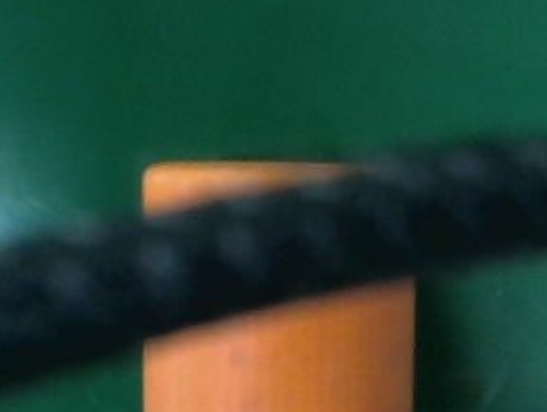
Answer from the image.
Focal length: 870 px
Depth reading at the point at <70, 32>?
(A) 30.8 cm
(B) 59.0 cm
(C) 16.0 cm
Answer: C
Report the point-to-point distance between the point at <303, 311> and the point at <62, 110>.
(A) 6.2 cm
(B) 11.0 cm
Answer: A
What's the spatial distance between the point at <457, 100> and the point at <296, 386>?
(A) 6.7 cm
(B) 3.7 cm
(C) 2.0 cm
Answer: A
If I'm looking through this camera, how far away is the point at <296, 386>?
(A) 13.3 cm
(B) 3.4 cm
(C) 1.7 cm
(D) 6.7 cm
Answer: A
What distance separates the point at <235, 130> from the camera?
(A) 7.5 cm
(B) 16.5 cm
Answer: B
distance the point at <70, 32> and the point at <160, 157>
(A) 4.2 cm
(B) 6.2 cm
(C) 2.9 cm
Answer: C
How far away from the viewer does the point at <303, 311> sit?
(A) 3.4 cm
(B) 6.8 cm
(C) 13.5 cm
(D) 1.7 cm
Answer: C
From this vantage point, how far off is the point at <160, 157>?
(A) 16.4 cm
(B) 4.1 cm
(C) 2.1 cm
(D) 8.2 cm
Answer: A
